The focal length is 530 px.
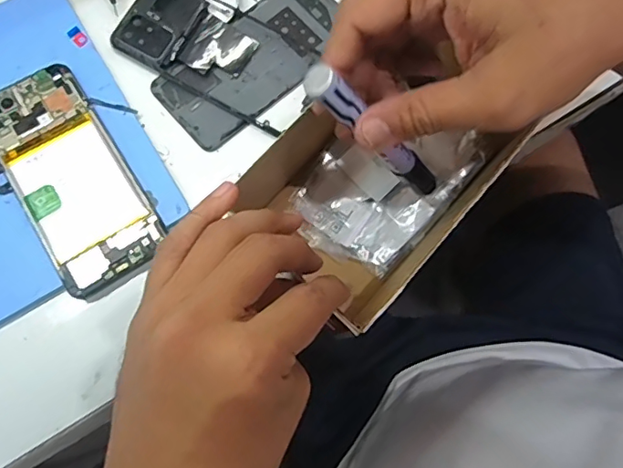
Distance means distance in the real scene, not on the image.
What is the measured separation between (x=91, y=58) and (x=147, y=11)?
2.15 inches

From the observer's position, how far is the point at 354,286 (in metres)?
0.35

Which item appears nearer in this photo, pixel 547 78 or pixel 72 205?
pixel 547 78

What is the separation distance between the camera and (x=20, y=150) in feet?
1.12

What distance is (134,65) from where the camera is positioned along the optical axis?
376 mm

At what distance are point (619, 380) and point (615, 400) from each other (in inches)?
1.02

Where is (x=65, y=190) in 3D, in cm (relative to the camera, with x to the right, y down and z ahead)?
(-16.2, -2.9, 33.7)

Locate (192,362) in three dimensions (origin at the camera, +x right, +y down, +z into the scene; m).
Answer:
(-0.043, 0.045, 0.189)

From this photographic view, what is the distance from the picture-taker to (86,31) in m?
0.38

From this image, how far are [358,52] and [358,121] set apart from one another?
0.03 m

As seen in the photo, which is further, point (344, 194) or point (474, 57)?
point (344, 194)

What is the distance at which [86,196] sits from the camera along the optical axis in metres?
0.34

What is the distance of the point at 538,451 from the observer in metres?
0.31

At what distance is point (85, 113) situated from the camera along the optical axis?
350mm

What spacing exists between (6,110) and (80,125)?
5.2cm

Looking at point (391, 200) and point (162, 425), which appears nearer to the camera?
point (162, 425)

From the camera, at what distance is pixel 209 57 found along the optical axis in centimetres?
37.5

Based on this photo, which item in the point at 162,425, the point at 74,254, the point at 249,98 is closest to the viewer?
the point at 162,425

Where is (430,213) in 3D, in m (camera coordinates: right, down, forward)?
(0.079, -0.015, 0.356)

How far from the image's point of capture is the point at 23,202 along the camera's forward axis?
33.4cm

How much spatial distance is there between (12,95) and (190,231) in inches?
8.44

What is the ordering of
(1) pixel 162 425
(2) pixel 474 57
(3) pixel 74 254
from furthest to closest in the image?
(3) pixel 74 254 → (2) pixel 474 57 → (1) pixel 162 425

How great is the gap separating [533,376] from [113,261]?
30.0 centimetres
